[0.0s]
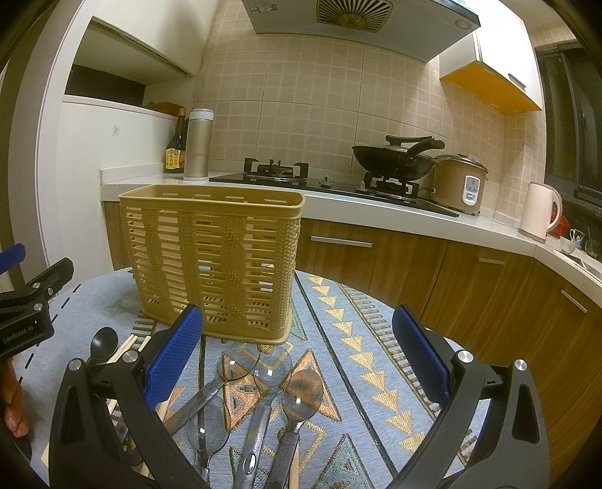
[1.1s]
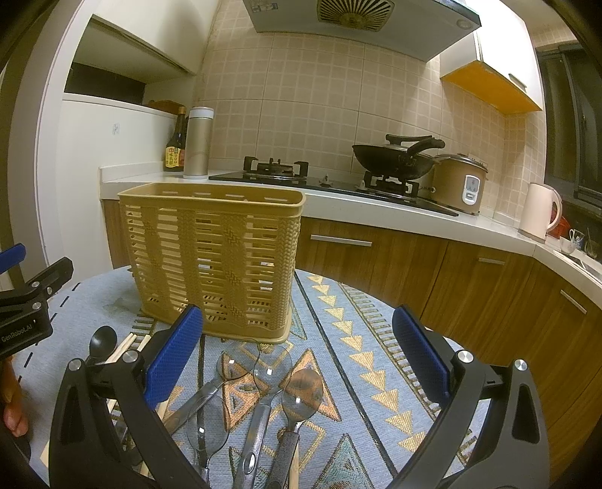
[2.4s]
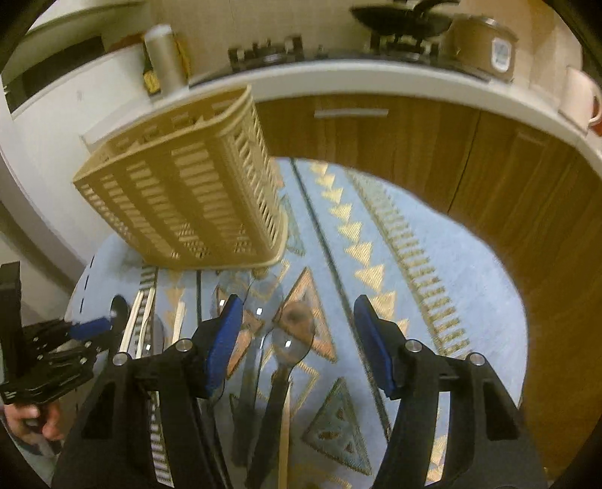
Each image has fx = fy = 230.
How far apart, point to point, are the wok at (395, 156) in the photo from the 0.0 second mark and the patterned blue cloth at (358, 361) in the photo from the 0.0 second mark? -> 63.4 cm
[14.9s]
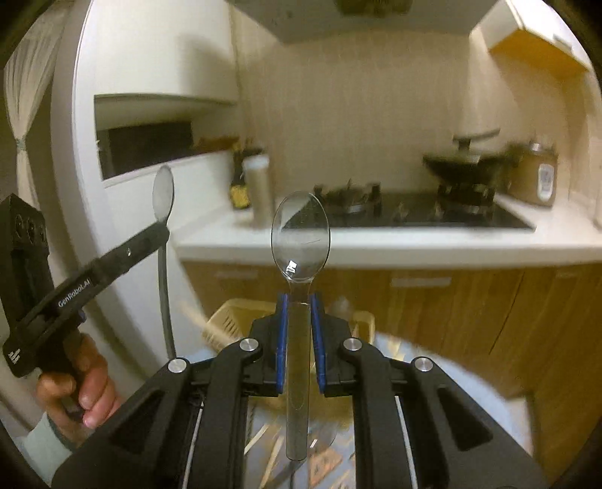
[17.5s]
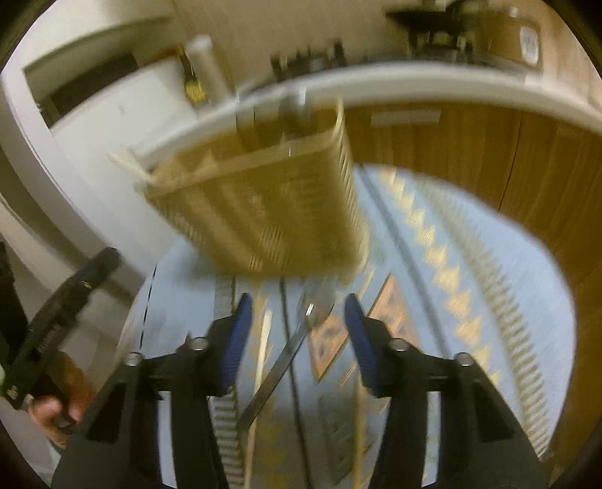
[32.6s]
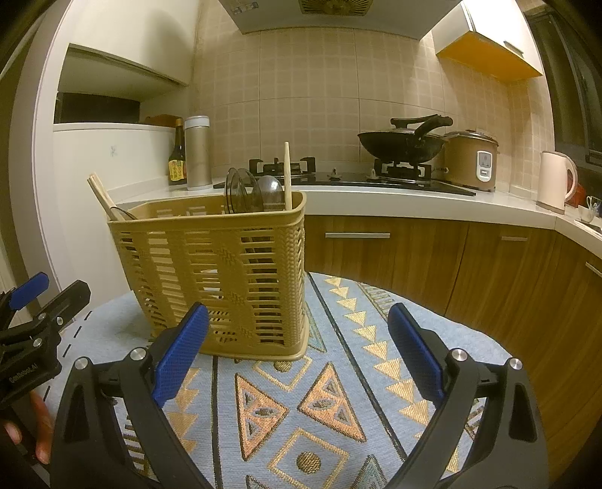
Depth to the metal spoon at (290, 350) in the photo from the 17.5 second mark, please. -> 20.1 cm
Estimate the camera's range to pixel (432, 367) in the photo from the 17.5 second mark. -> 6.3 cm
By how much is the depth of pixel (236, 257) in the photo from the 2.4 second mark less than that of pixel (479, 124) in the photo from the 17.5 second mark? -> 11.1 cm
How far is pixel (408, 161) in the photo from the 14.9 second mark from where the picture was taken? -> 86.8 cm
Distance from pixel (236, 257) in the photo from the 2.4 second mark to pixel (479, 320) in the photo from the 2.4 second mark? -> 23.4 cm
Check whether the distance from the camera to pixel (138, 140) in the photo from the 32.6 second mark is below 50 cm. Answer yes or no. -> no
